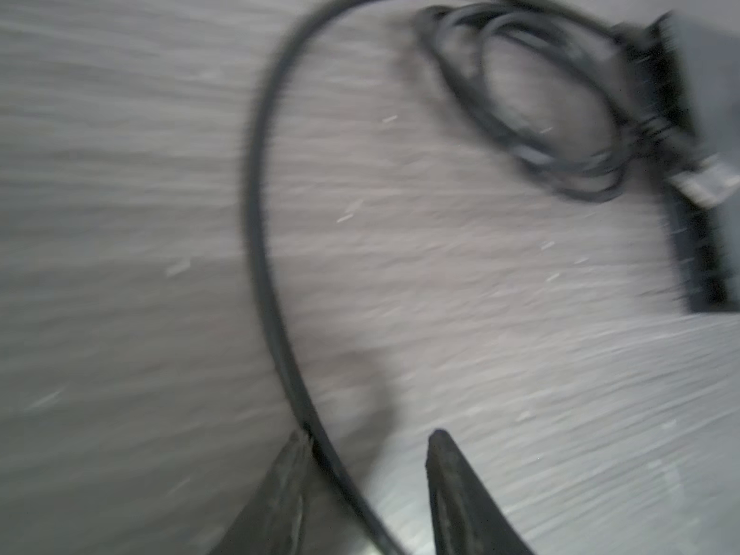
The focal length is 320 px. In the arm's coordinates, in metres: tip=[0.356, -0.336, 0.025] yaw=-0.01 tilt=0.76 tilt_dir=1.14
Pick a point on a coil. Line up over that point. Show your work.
Coil: at (529, 97)
Spot straight below the gripper: (350, 441)
Offset right in the image ≈ 0.094 m
Offset up in the image ≈ 0.144 m
Image right, in the arm's axes = (cos(yaw), sin(yaw)) = (cos(-0.01), sin(-0.01)) = (1.000, -0.010)
Image up, in the arm's axes = (-sin(yaw), cos(yaw)) = (0.010, 1.000)
Move = offset right · image right + offset up · image up = 0.094 · (1.000, -0.010) + 0.144 · (0.010, 1.000) = (0.095, 0.143) m
New position = tip + move = (0.356, -0.336) + (0.095, 0.143) = (0.451, -0.193) m
Distance to move = √(0.095² + 0.143²) = 0.172 m
Lined up to begin with (within 0.02 m)? 0.172 ≥ 0.02, so no
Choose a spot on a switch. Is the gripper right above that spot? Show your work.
Switch: at (735, 122)
Spot straight below the gripper: (350, 441)
Offset right in the image ≈ 0.223 m
Offset up in the image ≈ 0.144 m
Image right, in the arm's axes = (cos(yaw), sin(yaw)) = (cos(-0.01), sin(-0.01)) = (1.000, -0.010)
Image up, in the arm's axes = (-sin(yaw), cos(yaw)) = (0.010, 1.000)
Move = offset right · image right + offset up · image up = 0.223 · (1.000, -0.010) + 0.144 · (0.010, 1.000) = (0.224, 0.142) m
New position = tip + move = (0.356, -0.336) + (0.224, 0.142) = (0.580, -0.194) m
Distance to move = √(0.224² + 0.142²) = 0.265 m
Lined up (within 0.02 m)? 0.265 ≥ 0.02, so no
